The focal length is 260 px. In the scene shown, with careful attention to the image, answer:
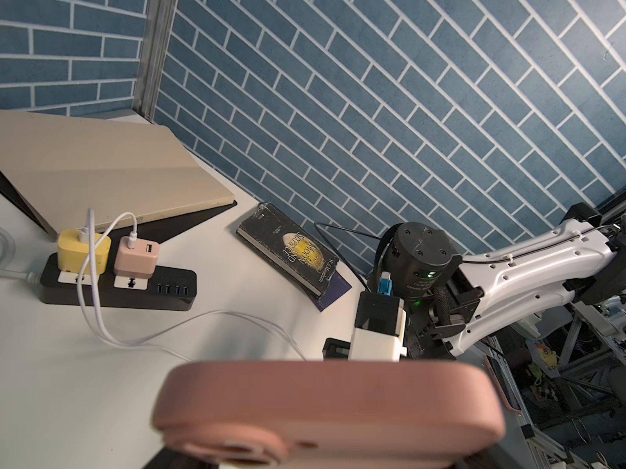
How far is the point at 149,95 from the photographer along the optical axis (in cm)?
66.4

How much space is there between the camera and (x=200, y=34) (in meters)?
0.599

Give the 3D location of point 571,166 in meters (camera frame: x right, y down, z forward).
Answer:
(0.561, -0.137, 0.544)

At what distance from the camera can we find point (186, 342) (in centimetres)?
35.7

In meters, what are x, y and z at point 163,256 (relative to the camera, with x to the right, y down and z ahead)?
(-0.232, 0.033, 0.427)

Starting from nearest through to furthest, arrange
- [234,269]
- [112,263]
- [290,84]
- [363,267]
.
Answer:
[112,263] → [234,269] → [290,84] → [363,267]

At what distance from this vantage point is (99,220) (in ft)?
1.281

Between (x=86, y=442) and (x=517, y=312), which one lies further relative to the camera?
(x=517, y=312)

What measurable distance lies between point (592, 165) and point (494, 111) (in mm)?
245

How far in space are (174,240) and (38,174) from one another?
0.602 feet

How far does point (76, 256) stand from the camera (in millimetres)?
300

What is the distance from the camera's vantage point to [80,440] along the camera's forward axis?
0.250 meters

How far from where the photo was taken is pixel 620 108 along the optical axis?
19.09 inches

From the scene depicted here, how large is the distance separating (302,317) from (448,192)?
1.461 feet

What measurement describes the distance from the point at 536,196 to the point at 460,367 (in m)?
0.725

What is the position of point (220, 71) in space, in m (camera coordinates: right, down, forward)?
(-0.202, -0.337, 0.623)

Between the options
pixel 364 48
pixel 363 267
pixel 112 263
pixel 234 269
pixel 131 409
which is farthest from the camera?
pixel 363 267

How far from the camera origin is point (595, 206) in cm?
56.5

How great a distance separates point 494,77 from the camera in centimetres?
50.9

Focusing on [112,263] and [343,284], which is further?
[343,284]

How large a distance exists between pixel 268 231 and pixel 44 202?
321mm

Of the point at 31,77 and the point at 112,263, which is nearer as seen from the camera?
the point at 112,263

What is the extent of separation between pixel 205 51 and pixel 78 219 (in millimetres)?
431
